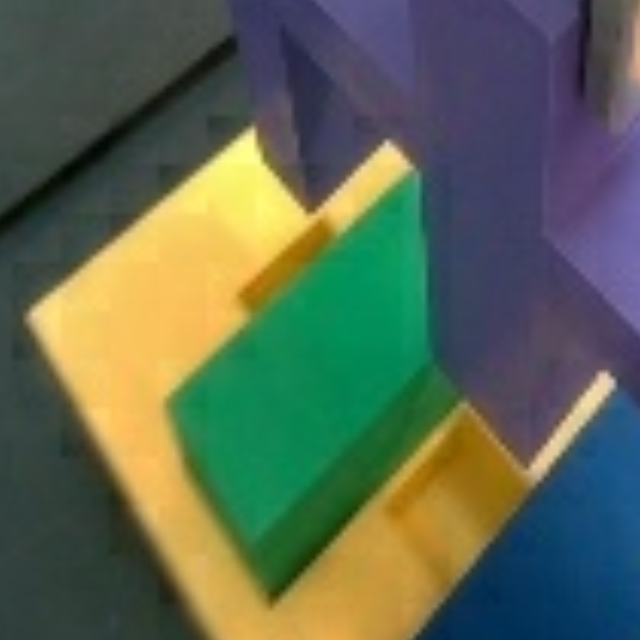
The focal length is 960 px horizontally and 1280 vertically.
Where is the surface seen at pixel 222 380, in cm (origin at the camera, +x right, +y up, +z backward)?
(-2.3, -1.1, -24.5)

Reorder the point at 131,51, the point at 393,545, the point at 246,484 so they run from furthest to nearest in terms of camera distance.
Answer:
1. the point at 131,51
2. the point at 393,545
3. the point at 246,484

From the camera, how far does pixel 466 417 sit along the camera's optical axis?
0.28 m

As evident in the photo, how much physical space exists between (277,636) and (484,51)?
146 mm

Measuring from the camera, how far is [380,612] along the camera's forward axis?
0.812ft

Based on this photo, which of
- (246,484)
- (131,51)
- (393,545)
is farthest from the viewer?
(131,51)

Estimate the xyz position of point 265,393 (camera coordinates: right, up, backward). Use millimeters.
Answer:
(-13, -13, -243)

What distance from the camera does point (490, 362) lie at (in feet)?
0.63

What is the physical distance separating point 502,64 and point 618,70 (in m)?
0.02

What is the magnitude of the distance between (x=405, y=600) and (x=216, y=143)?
0.594 ft

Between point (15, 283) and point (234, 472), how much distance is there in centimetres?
15.9

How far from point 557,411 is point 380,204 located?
0.08 metres

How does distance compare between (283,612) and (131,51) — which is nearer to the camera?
(283,612)

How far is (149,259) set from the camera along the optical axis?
29.6 cm

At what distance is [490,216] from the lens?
0.527 ft

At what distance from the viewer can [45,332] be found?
0.29 meters

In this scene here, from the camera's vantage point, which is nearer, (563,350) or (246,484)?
(563,350)

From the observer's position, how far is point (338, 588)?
0.823ft

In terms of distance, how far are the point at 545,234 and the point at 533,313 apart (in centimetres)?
2.0

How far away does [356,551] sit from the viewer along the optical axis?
25.4 centimetres

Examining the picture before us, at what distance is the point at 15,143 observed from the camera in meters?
0.36

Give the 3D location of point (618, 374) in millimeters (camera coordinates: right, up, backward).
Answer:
(49, -7, -152)
